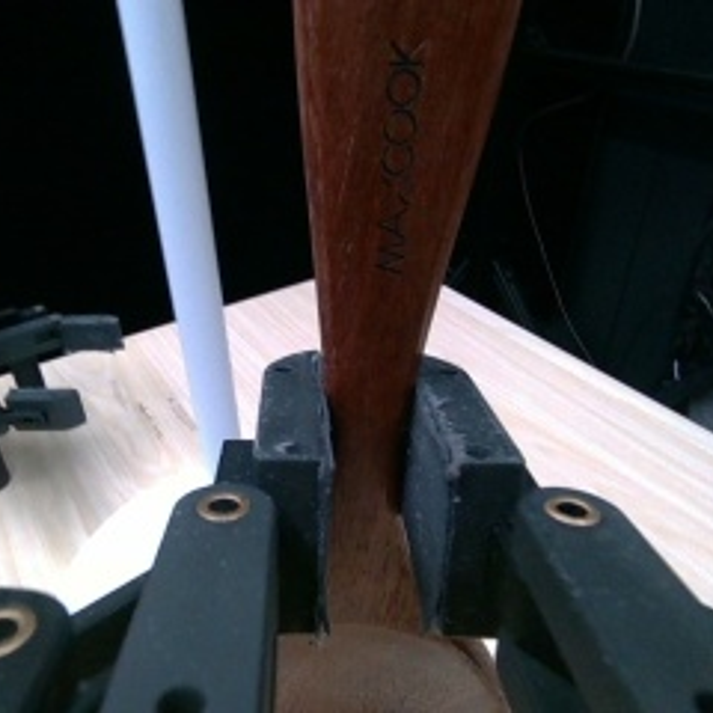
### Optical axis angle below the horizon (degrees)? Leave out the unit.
35

